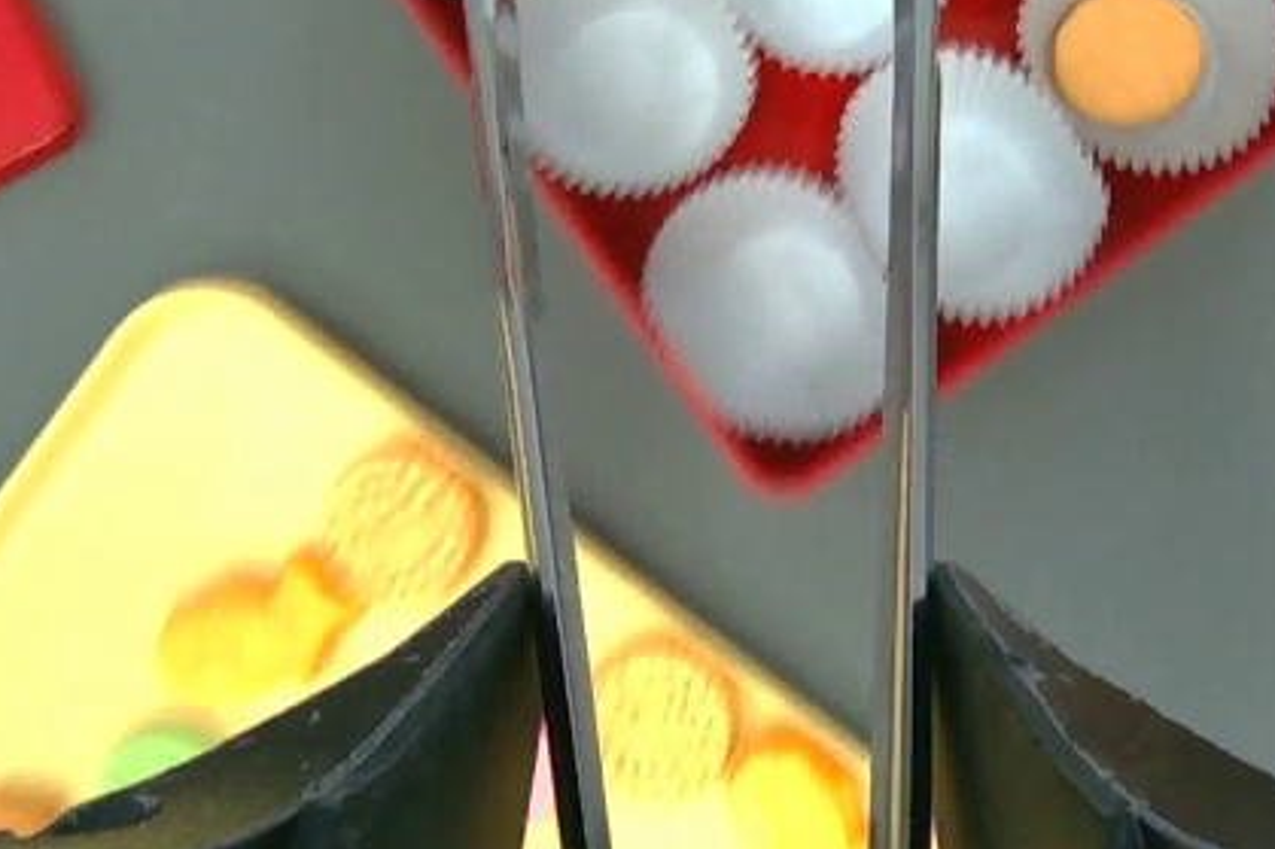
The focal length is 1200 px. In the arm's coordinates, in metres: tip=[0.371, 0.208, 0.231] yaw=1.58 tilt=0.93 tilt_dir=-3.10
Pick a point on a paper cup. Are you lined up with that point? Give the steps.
Paper cup: pixel (634, 50)
Spot straight below the gripper: (767, 532)
Offset right in the picture ≈ -0.038 m
Offset up in the picture ≈ 0.137 m
Picture right, in the arm's axes = (cos(yaw), sin(yaw)) = (cos(1.58), sin(1.58)) = (-0.009, 1.000)
Picture up, in the arm's axes = (-sin(yaw), cos(yaw)) = (-1.000, -0.009)
Move = offset right × picture right + offset up × picture up = -0.038 × (-0.009, 1.000) + 0.137 × (-1.000, -0.009) = (-0.137, -0.039) m
Goal = tip + move = (0.371, 0.208) + (-0.137, -0.039) = (0.234, 0.169) m
Distance to move = √((-0.137)² + (-0.039)²) = 0.142 m
Lined up (within 0.02 m)? 0.142 ≥ 0.02, so no
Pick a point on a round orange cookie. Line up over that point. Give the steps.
Round orange cookie: pixel (1130, 56)
Spot straight below the gripper: (767, 532)
Offset right in the picture ≈ 0.105 m
Offset up in the picture ≈ 0.139 m
Picture right, in the arm's axes = (cos(yaw), sin(yaw)) = (cos(1.58), sin(1.58)) = (-0.009, 1.000)
Picture up, in the arm's axes = (-sin(yaw), cos(yaw)) = (-1.000, -0.009)
Move = offset right × picture right + offset up × picture up = 0.105 × (-0.009, 1.000) + 0.139 × (-1.000, -0.009) = (-0.140, 0.104) m
Goal = tip + move = (0.371, 0.208) + (-0.140, 0.104) = (0.231, 0.312) m
Distance to move = √((-0.140)² + 0.104²) = 0.174 m
Lined up before moving (within 0.02 m)? 0.174 ≥ 0.02, so no
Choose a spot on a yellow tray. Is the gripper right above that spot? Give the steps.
Yellow tray: pixel (235, 518)
Spot straight below the gripper: (767, 532)
Offset right in the picture ≈ -0.164 m
Offset up in the picture ≈ 0.003 m
Picture right, in the arm's axes = (cos(yaw), sin(yaw)) = (cos(1.58), sin(1.58)) = (-0.009, 1.000)
Picture up, in the arm's axes = (-sin(yaw), cos(yaw)) = (-1.000, -0.009)
Move = offset right × picture right + offset up × picture up = -0.164 × (-0.009, 1.000) + 0.003 × (-1.000, -0.009) = (-0.002, -0.164) m
Goal = tip + move = (0.371, 0.208) + (-0.002, -0.164) = (0.369, 0.044) m
Distance to move = √((-0.002)² + (-0.164)²) = 0.164 m
Lined up (within 0.02 m)? 0.164 ≥ 0.02, so no
